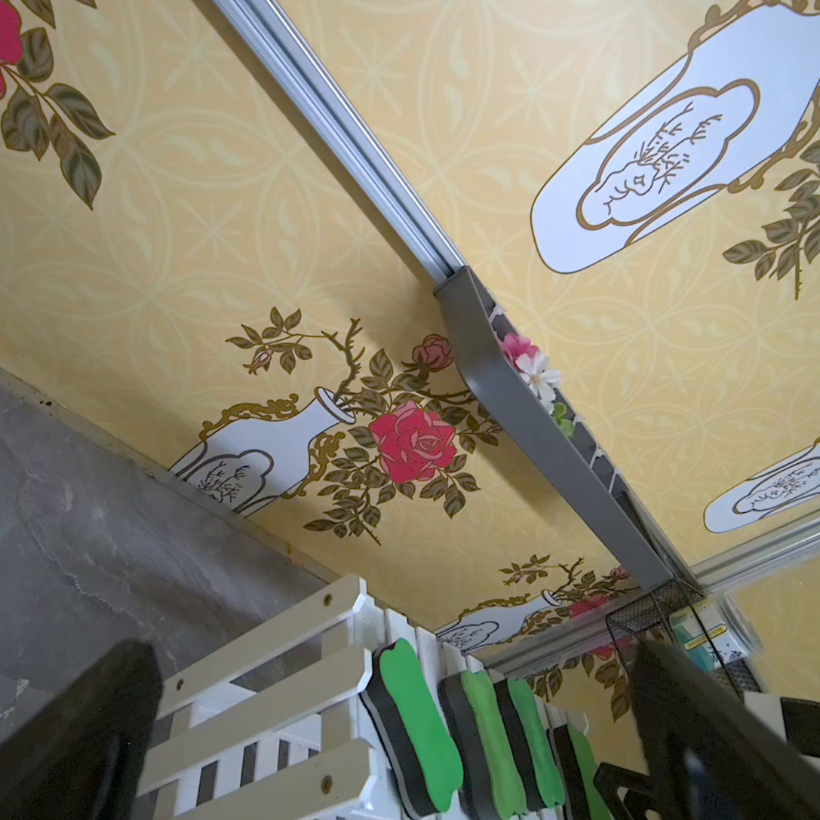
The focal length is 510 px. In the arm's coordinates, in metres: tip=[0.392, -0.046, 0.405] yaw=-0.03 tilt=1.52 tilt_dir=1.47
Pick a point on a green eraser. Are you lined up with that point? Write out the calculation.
Green eraser: pixel (416, 738)
Going straight down, the gripper lands: left of the picture
Offset right in the picture ~ 0.146 m
Offset up in the picture ~ 0.069 m
Picture right, in the arm's axes = (cos(yaw), sin(yaw)) = (cos(-0.03), sin(-0.03)) = (1.000, -0.030)
Picture up, in the arm's axes = (-sin(yaw), cos(yaw)) = (0.030, 1.000)
Move = offset right * picture right + offset up * picture up = 0.146 * (1.000, -0.030) + 0.069 * (0.030, 1.000) = (0.148, 0.065) m
New position = tip + move = (0.392, -0.046) + (0.148, 0.065) = (0.540, 0.019) m
Length of the move = sqrt(0.148**2 + 0.065**2) = 0.162 m
Lined up (within 0.02 m)? 0.162 >= 0.02, so no
